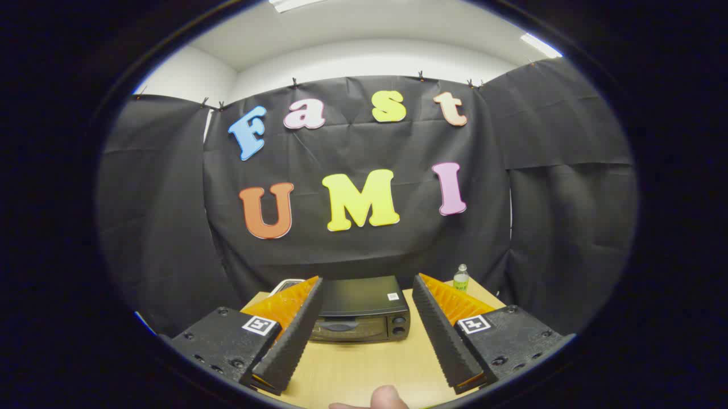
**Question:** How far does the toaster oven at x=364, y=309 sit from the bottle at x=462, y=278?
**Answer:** 38.9 centimeters

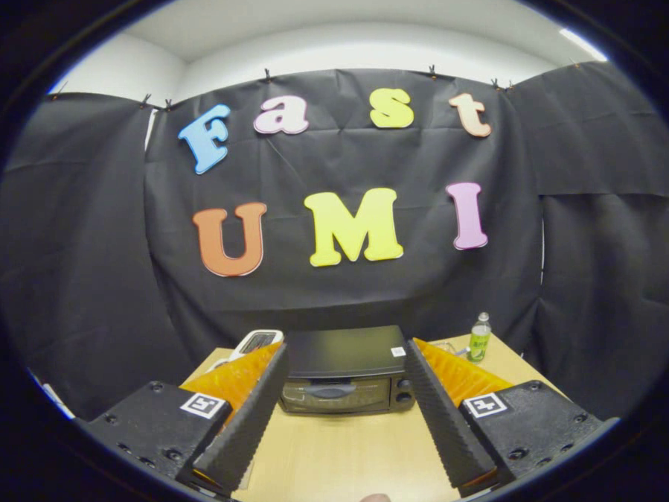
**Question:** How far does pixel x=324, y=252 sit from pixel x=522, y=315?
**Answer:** 101.6 centimeters

